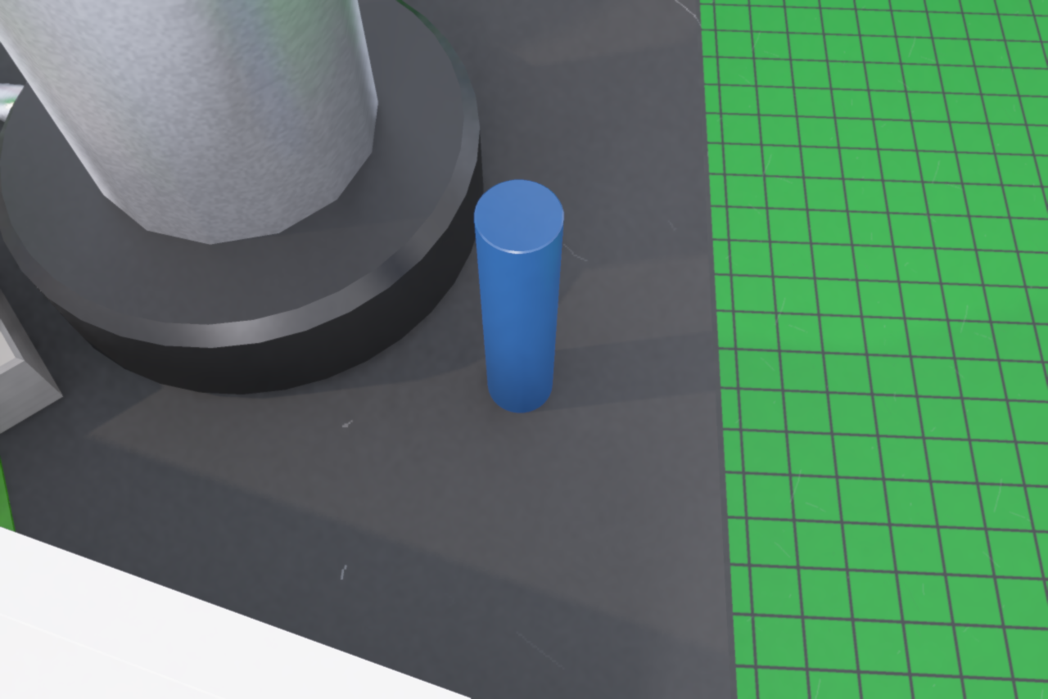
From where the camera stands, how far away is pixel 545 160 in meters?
0.282

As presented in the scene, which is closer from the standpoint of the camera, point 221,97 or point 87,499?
point 221,97

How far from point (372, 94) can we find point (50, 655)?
0.156 meters

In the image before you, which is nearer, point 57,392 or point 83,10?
point 83,10

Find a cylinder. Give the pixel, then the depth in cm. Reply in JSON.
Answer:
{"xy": [519, 290], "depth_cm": 18.7}

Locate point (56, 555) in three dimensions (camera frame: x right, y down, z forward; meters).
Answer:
(-0.077, 0.034, 0.152)

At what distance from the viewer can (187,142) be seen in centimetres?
19.4

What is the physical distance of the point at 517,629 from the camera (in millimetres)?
219

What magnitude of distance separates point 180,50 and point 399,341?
0.102 meters

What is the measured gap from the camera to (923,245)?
1.031 metres

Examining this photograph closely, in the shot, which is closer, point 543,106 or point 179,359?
point 179,359

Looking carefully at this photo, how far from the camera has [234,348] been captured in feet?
0.721

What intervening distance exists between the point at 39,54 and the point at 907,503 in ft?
2.891

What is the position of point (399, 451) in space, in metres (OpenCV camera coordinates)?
(-0.032, 0.026, 0.240)

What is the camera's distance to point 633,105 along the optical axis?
0.292 meters

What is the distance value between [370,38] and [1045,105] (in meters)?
1.117

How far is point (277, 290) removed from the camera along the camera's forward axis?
22.1 cm

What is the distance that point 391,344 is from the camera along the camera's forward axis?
24.9 cm
